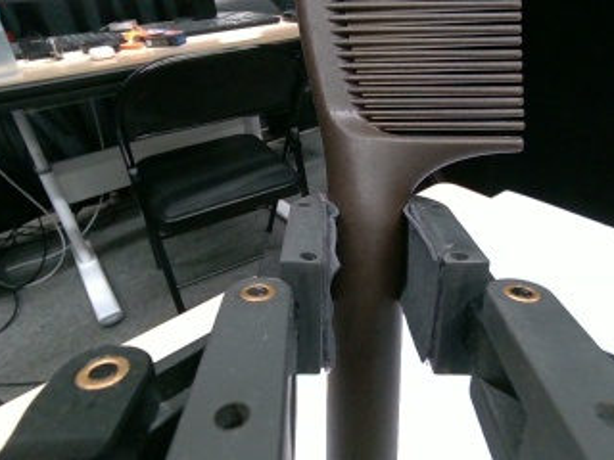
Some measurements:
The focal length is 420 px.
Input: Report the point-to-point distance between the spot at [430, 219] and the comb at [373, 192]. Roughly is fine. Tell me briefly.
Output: They're about 15 millimetres apart.
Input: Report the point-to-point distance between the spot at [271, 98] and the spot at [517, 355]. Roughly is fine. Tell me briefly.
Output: They're about 1073 millimetres apart.
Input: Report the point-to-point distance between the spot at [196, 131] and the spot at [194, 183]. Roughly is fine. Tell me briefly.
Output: They're about 534 millimetres apart.
